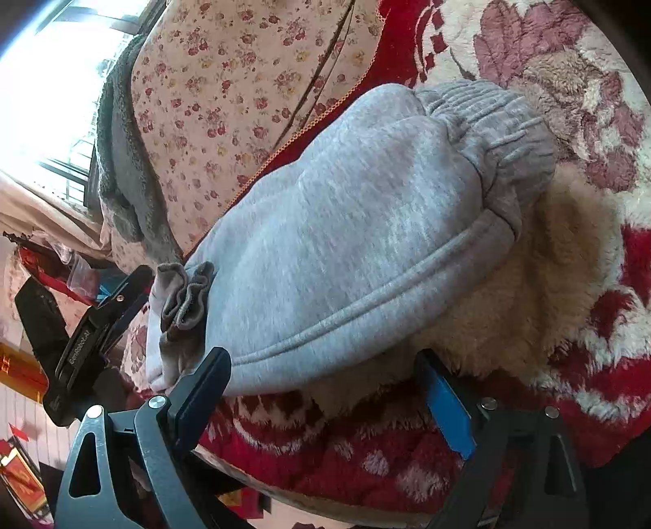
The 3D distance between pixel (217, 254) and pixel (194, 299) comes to 6.2 cm.
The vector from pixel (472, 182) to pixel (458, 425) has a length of 8.1 cm.
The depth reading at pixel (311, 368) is 11.2 cm.
